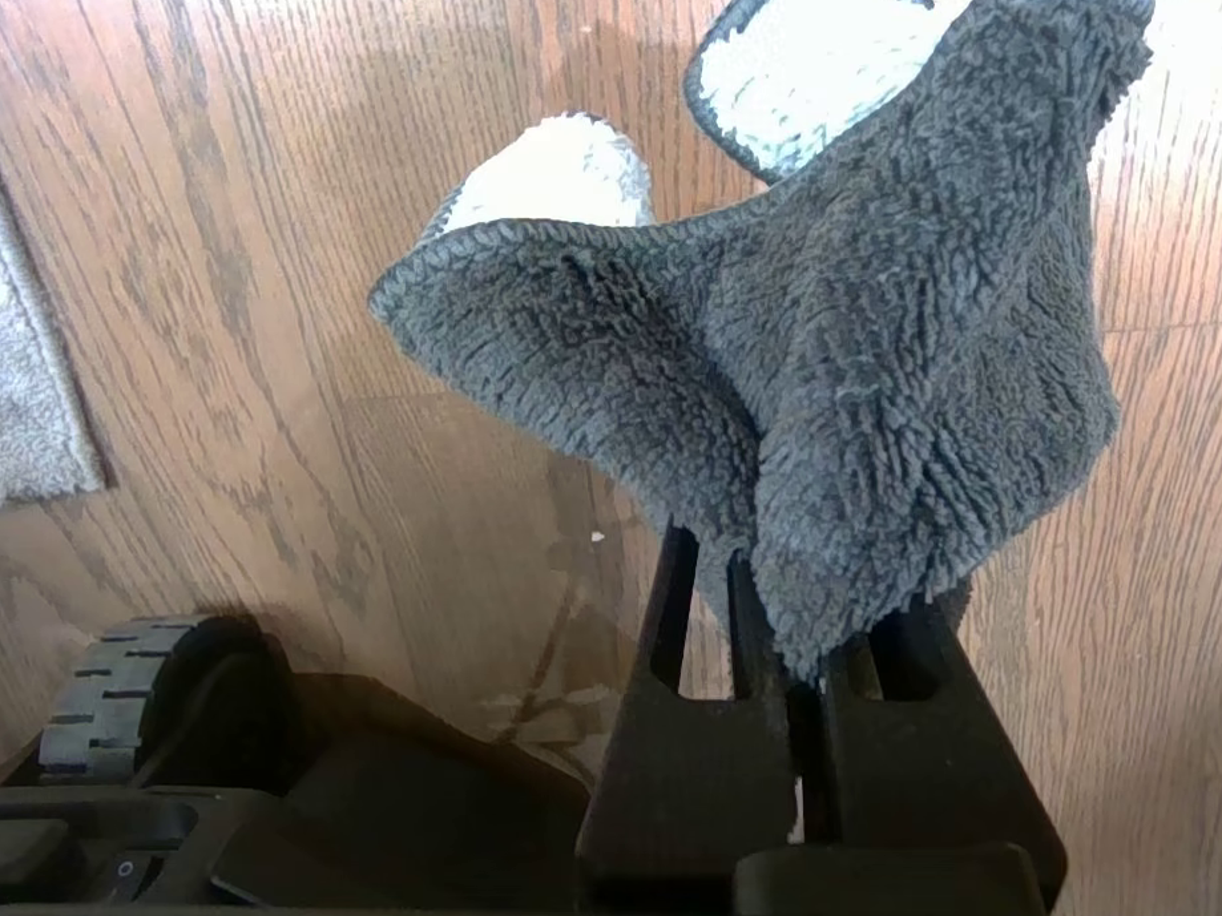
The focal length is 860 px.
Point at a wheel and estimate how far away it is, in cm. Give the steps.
Location: (141, 670)
Endpoints: (97, 642), (175, 730)
Size in pixels = √((175 − 97)² + (730 − 642)²) = 118 px
True size ≈ 6.3 cm
Depth = focal length × true size ÷ size in pixels = 860 × 6.3 ÷ 118 = 45.9 cm
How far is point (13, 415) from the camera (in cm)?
46.4
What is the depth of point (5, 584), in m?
0.53
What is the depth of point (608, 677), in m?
0.54
